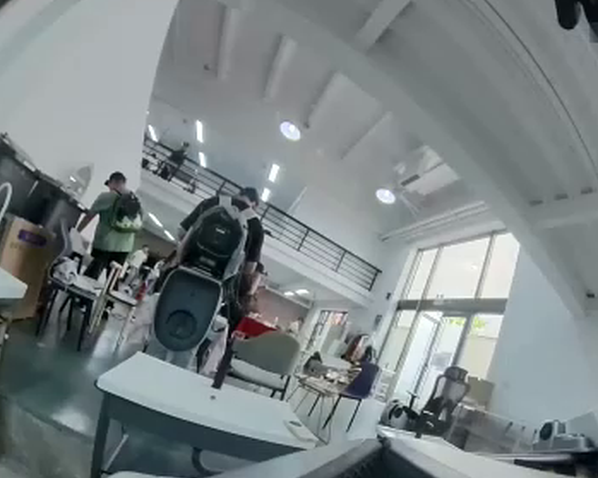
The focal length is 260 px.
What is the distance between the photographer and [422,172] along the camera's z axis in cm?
561.2

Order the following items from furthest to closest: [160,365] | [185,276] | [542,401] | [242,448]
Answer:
[542,401], [185,276], [160,365], [242,448]

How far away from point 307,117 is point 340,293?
4.733 m

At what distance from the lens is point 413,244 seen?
732.1cm

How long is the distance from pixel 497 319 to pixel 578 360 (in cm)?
183.7

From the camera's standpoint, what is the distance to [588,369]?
5.382 feet

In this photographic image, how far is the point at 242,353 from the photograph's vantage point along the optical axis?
1655 millimetres

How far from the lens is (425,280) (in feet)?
20.670

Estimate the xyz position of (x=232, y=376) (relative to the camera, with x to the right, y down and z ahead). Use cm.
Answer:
(-52.7, 94.5, 173.7)

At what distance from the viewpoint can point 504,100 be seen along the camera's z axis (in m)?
1.398

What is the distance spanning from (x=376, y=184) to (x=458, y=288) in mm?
3797

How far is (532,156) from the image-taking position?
1.549m

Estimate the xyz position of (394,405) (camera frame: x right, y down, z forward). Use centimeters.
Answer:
(138.4, 255.1, 324.3)

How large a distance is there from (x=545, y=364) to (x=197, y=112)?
8760 millimetres

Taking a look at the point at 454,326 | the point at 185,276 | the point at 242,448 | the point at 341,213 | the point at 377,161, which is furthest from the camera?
the point at 341,213

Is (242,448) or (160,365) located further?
(160,365)

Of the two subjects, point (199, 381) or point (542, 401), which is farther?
point (542, 401)

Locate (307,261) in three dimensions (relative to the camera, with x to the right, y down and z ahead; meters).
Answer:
(0.221, 0.598, 7.234)

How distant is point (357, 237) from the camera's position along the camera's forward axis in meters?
7.815

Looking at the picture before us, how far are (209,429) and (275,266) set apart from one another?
6598 mm

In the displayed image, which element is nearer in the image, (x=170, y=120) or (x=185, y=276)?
(x=185, y=276)

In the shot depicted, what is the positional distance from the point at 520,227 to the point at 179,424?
8.971 feet

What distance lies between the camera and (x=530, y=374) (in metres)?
2.335
